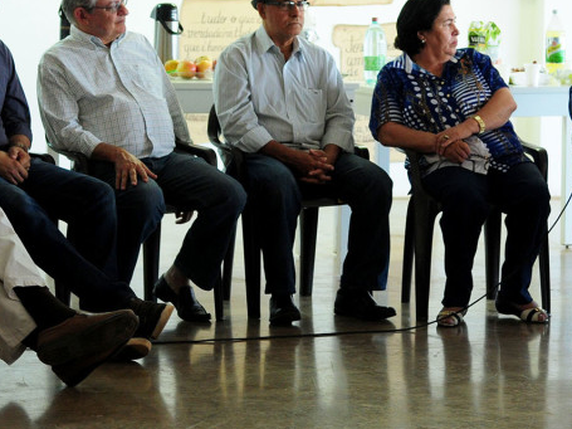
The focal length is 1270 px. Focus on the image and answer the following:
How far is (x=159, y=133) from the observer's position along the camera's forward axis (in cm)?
425

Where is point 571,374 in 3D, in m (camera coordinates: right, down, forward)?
(0.80, 0.44, 3.53)

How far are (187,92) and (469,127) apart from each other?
50.9 inches

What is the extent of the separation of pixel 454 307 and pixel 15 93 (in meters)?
1.57

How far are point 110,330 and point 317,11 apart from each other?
420 centimetres

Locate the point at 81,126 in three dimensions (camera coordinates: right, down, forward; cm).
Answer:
(-67, -29, 419)

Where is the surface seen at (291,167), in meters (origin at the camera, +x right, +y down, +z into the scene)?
(0.02, -0.16, 4.31)

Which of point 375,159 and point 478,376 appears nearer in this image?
point 478,376

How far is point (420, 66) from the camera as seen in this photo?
14.3 ft

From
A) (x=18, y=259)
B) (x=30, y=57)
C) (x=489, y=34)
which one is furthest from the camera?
(x=30, y=57)

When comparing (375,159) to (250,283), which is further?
(375,159)

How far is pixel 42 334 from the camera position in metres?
3.23

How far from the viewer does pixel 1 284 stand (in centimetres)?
329

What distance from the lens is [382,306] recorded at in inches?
169

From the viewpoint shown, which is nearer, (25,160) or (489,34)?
(25,160)

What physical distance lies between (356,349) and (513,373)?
1.67ft

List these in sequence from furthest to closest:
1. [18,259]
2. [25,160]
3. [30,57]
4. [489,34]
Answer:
[30,57], [489,34], [25,160], [18,259]

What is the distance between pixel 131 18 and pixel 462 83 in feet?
9.95

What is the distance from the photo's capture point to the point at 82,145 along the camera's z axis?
4.09m

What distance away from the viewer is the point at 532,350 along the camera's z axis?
3815mm

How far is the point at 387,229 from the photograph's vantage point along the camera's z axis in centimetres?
425

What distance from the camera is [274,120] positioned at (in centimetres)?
440

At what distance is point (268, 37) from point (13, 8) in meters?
2.72
